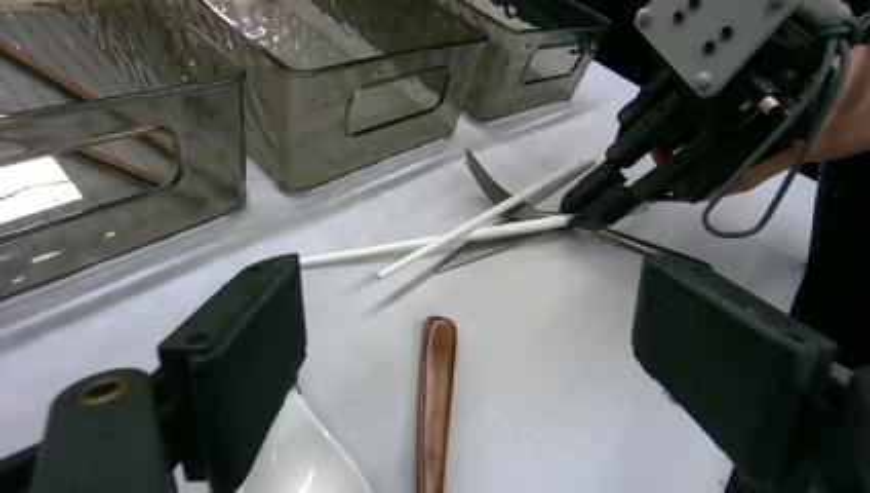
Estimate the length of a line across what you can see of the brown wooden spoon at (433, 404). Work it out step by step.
Real size ~ 1.4 cm
Edges: (416, 403), (449, 406)
Apparent size = sqrt((449 - 416)**2 + (406 - 403)**2) = 33 px
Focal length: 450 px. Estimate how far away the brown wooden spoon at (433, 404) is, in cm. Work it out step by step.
Depth = focal length * real size / apparent size = 450 * 1.4 / 33 = 19.1 cm
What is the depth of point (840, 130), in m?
0.221
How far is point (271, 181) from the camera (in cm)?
25.9
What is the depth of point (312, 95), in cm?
21.3
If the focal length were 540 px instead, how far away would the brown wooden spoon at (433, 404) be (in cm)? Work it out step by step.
Depth = focal length * real size / apparent size = 540 * 1.4 / 33 = 22.9 cm
